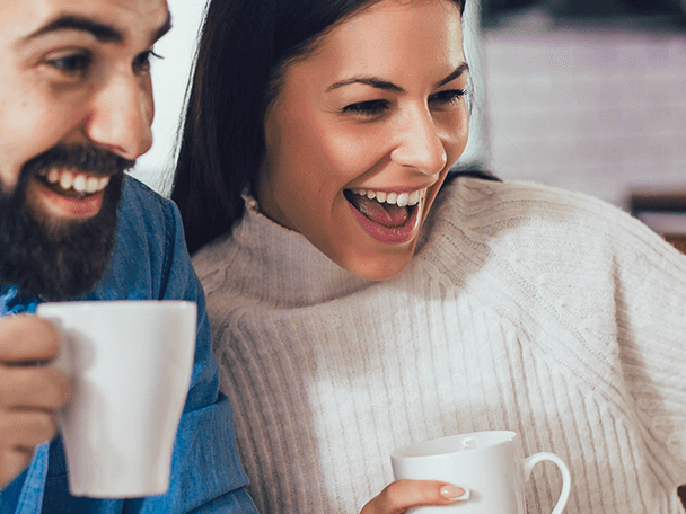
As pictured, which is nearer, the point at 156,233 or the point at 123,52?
the point at 123,52

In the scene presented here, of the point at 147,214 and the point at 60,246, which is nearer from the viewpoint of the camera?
the point at 60,246

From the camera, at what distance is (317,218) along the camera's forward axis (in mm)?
1418

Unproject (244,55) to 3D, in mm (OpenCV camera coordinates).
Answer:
(-104, -208, 1416)

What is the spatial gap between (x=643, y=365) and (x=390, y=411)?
0.28 m

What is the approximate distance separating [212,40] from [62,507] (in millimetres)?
552

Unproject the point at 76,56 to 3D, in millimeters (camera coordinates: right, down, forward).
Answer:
(-194, -145, 982)

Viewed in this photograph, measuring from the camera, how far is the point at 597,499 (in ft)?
4.58

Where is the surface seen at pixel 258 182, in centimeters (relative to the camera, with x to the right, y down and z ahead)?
(-9, -8, 150)

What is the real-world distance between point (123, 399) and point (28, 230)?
0.28 meters

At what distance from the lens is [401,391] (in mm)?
1400

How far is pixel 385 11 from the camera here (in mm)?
1356

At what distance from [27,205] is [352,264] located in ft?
1.55

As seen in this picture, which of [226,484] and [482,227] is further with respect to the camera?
[482,227]

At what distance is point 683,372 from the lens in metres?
1.43

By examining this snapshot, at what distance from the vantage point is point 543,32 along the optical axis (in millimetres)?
4944

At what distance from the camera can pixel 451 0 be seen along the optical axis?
142 cm

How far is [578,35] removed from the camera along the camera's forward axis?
5.01 metres

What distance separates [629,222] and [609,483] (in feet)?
0.95

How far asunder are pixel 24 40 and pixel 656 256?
0.76 metres

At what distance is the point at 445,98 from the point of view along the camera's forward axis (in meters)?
1.41
